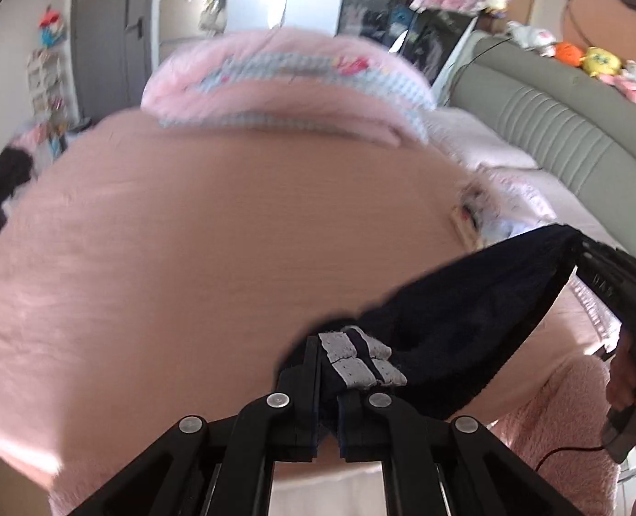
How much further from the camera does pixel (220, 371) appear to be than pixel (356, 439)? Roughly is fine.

23 cm

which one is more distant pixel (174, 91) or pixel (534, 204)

pixel (174, 91)

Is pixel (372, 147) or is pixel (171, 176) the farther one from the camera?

pixel (372, 147)

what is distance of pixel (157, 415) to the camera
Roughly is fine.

24 cm

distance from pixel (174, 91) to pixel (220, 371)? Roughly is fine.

77 cm

